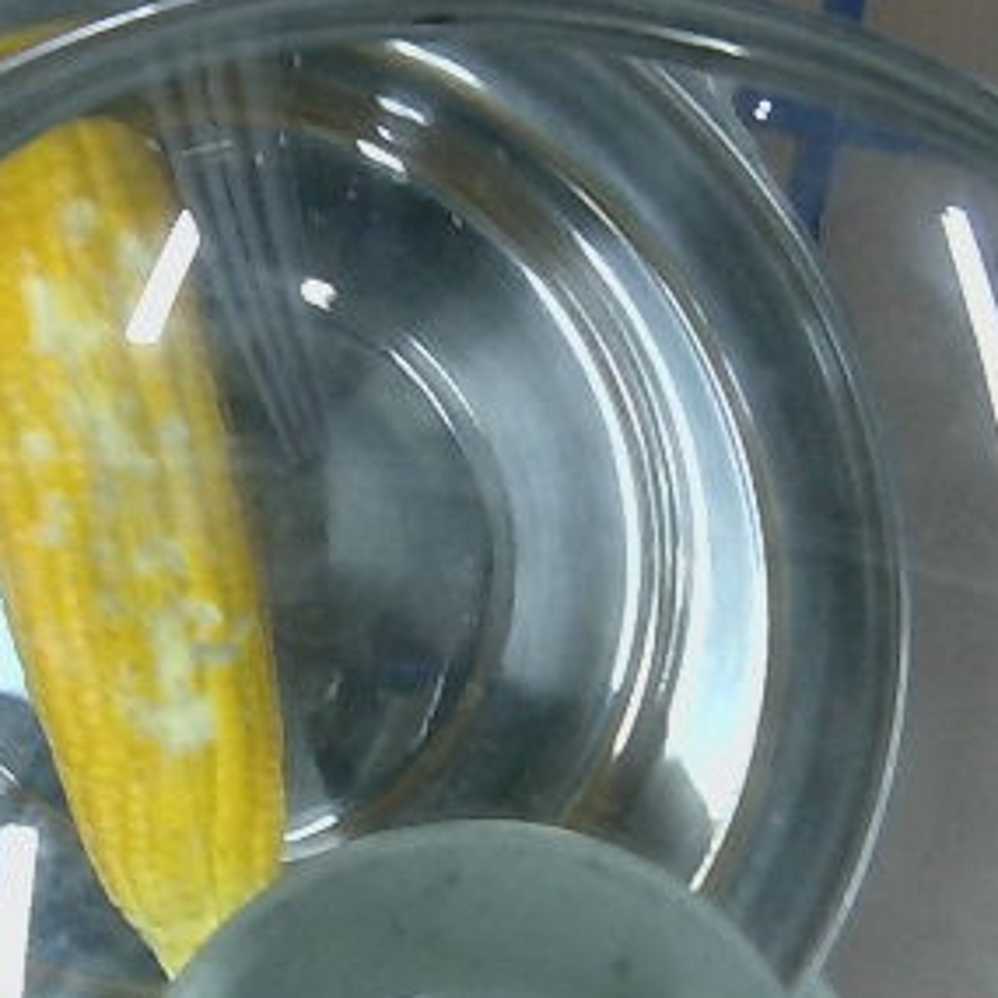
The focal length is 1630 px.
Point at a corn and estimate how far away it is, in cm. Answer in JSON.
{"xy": [50, 264], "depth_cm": 28.4}
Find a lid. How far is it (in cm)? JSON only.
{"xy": [852, 527], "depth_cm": 27.5}
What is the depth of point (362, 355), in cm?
30.5
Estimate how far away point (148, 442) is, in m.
0.296
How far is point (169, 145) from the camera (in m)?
0.276
